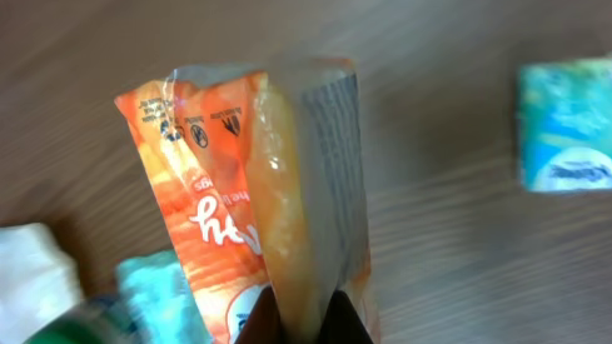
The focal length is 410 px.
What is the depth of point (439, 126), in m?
0.270
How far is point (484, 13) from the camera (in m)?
0.248
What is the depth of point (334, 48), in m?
0.275
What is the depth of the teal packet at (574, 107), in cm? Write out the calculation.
Real size: about 7.3 cm
Edge pixels: (573, 62), (578, 190)
Size in pixels = sqrt((578 - 573)^2 + (190 - 62)^2) = 128 px
Depth = focal length * real size / size in pixels = 410 * 7.3 / 128 = 23.4 cm
